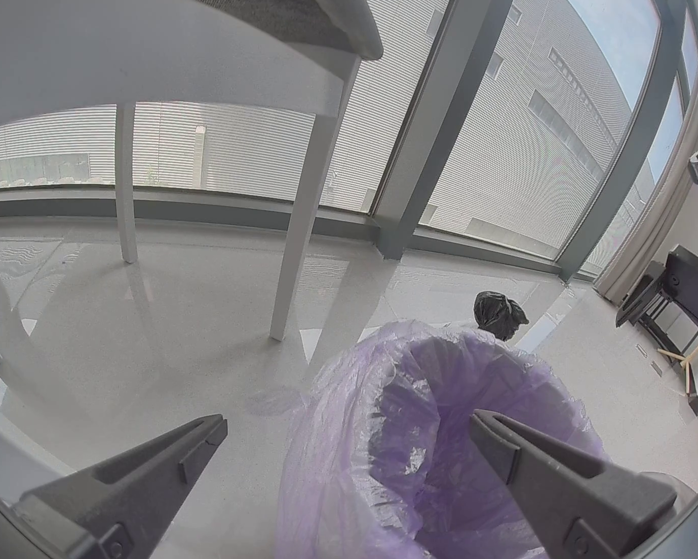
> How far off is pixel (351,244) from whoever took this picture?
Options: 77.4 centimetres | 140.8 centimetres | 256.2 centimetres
77.4 centimetres
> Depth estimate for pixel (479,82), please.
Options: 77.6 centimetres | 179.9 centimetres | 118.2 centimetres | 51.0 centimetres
51.0 centimetres
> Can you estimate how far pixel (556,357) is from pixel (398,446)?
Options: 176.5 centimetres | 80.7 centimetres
80.7 centimetres
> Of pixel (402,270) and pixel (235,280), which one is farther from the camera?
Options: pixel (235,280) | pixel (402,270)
pixel (402,270)
